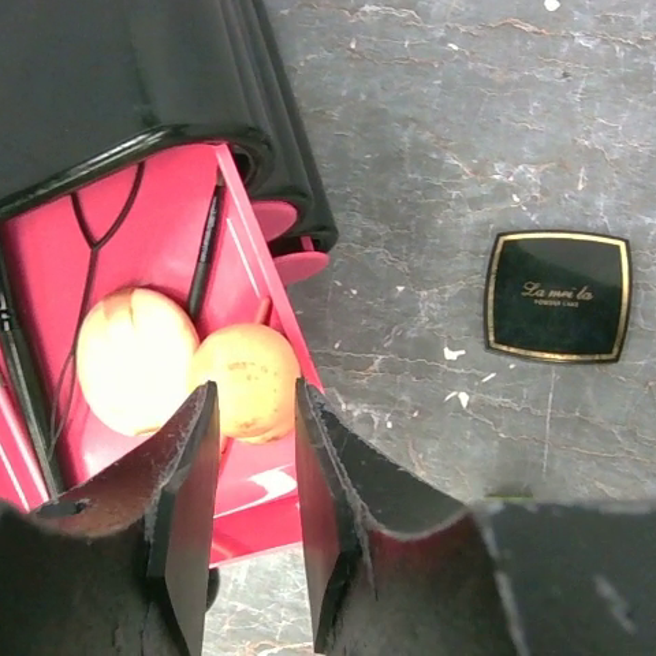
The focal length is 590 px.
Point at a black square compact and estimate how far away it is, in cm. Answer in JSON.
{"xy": [556, 308], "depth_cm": 29.1}
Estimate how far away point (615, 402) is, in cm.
29.6
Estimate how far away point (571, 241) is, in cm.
29.3
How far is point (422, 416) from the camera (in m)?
0.32
